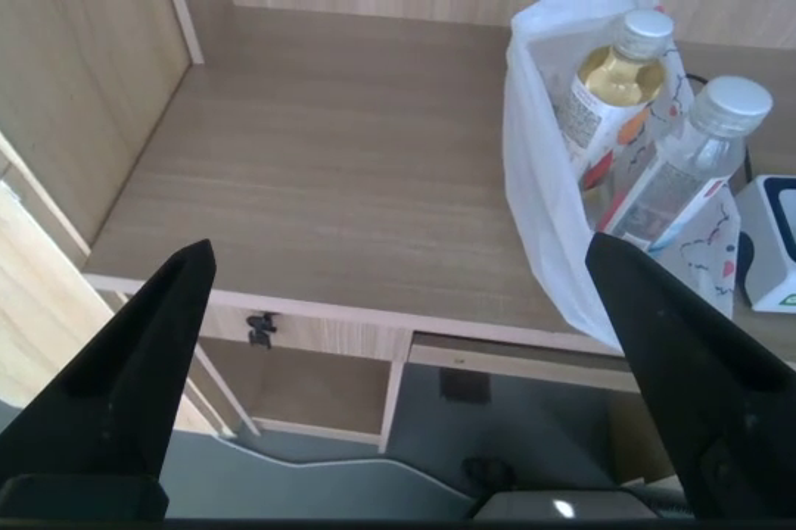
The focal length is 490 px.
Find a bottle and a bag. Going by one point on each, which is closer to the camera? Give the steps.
Bottle: pixel (664, 189), depth: about 35.3 cm
Bag: pixel (562, 28), depth: about 48.1 cm
Comparison: 35.3 < 48.1
Closer: bottle
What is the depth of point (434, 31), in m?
0.676
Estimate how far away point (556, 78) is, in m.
0.497
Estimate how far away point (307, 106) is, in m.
0.584
